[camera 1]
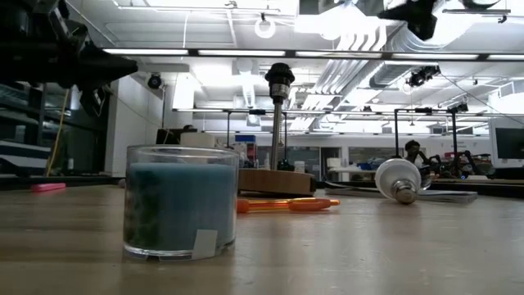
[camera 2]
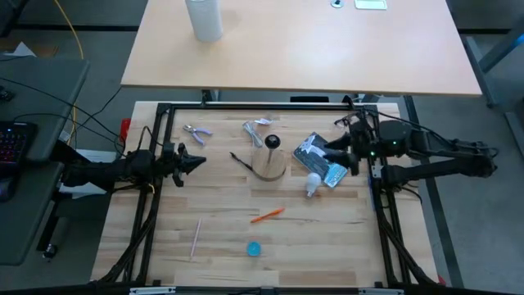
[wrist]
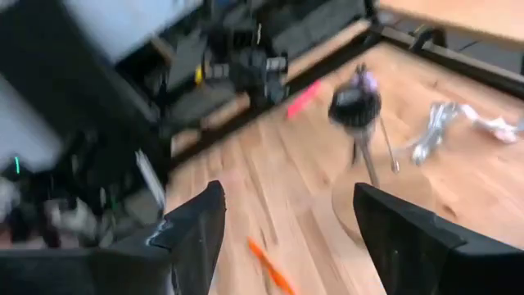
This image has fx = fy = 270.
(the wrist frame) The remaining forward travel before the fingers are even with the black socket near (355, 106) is 156 millimeters.
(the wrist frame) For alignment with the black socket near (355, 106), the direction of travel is right.
